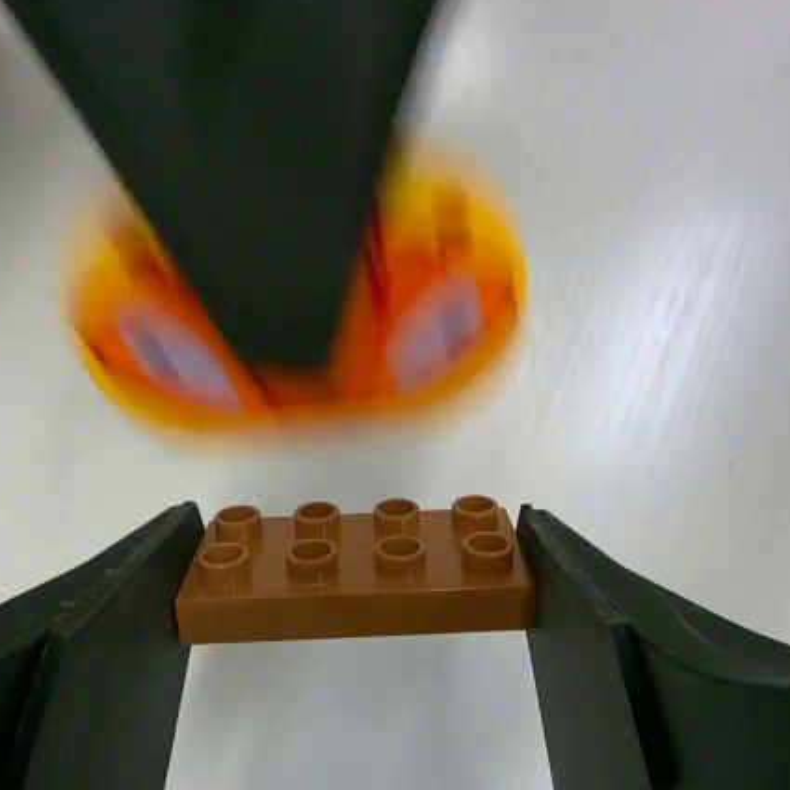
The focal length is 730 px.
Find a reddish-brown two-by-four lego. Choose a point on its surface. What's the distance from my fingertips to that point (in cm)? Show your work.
Where the fingertips would meet: pixel (360, 527), depth: about 14.9 cm
Reddish-brown two-by-four lego: pixel (322, 573), depth: about 12.9 cm
Ahead = object depth - fingertip depth = 12.9 - 14.9 = -2.0 cm
Right of the fingertips: about -0.6 cm
Down from the fingertips: about 0.6 cm
Straight-line distance = sqrt(ahead^2 + right^2 + down^2) = sqrt((-2.0)^2 + (-0.6)^2 + 0.6^2) = 2.2 cm
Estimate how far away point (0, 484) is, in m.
0.244
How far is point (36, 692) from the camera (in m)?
0.078
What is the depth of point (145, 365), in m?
0.100
